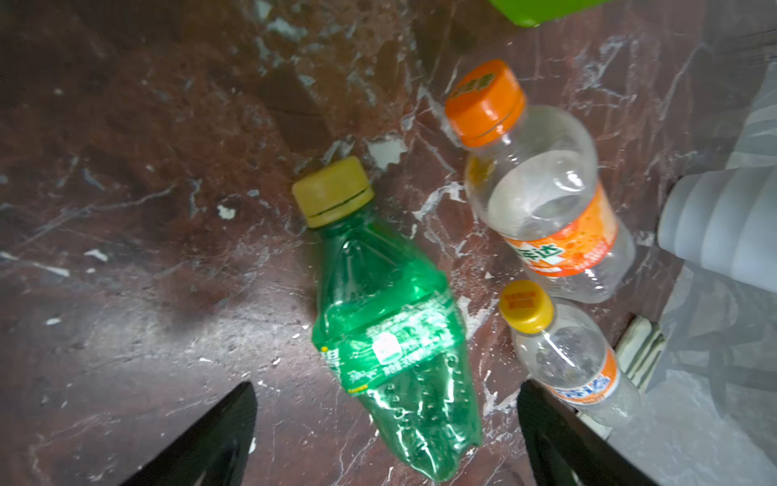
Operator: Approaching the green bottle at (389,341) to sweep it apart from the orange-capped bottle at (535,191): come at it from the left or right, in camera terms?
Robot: right
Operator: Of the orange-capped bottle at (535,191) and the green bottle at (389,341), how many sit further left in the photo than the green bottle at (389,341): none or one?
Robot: none
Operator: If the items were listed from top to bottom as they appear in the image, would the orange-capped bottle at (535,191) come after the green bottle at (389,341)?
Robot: no
